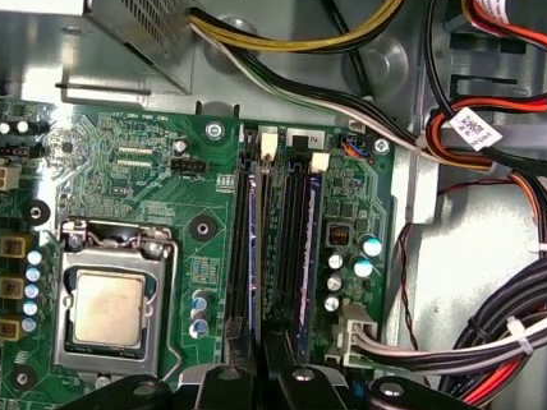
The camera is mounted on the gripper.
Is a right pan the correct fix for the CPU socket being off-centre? no
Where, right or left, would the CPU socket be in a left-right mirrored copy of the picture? right
